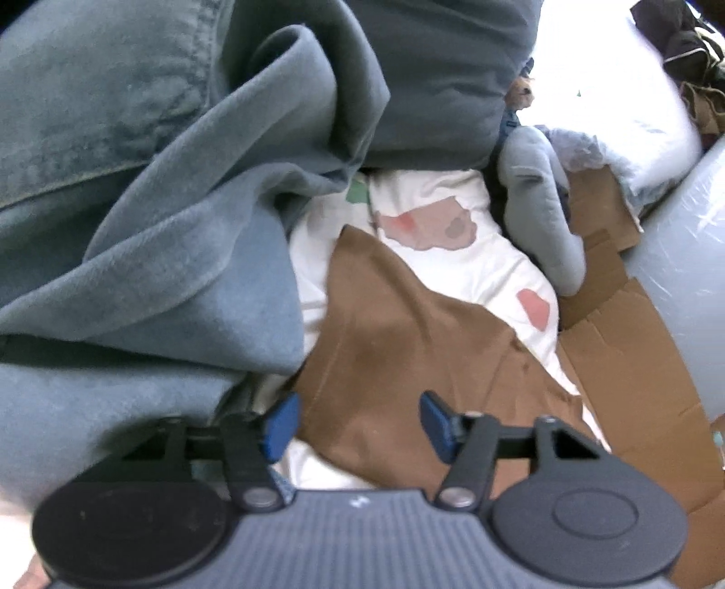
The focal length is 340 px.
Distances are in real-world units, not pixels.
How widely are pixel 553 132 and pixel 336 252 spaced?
561 mm

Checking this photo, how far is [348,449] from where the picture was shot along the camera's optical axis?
172 millimetres

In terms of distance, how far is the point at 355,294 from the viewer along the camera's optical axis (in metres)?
0.221

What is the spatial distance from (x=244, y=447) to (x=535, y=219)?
450 mm

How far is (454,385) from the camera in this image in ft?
0.782

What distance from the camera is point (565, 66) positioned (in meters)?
0.514

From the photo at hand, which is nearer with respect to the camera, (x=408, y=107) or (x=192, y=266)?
(x=192, y=266)

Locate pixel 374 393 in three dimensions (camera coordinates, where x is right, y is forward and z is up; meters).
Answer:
(0.009, 0.197, -0.047)

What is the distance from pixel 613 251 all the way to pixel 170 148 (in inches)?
27.59

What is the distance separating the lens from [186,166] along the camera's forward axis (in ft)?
0.249

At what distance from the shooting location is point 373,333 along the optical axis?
0.688 feet

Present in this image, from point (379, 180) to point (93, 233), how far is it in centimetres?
36.1

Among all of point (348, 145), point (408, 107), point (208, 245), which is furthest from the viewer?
point (408, 107)

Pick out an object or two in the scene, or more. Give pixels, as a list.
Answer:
- white pillow [612, 81]

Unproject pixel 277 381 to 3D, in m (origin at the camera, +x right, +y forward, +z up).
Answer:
(-0.042, 0.162, -0.033)

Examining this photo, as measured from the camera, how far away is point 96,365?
0.087 m

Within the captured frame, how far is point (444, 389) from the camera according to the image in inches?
8.93

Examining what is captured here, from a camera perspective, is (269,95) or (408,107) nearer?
(269,95)
